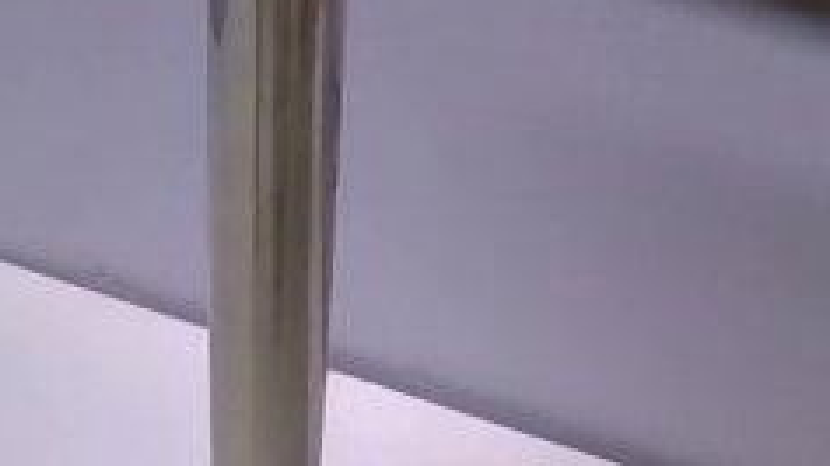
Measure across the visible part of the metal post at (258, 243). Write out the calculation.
Real size ≈ 2.4 cm
Endpoints: (208, 243), (334, 243)
Size in pixels = 334 - 208 = 126 px
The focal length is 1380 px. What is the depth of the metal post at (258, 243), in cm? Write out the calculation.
Distance from the camera = focal length · real size / size in pixels = 1380 · 2.4 / 126 = 26.3 cm
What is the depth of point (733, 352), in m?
0.424
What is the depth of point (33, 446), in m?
0.433
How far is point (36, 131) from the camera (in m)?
0.458
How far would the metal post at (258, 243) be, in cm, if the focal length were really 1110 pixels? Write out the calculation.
Distance from the camera = focal length · real size / size in pixels = 1110 · 2.4 / 126 = 21.1 cm
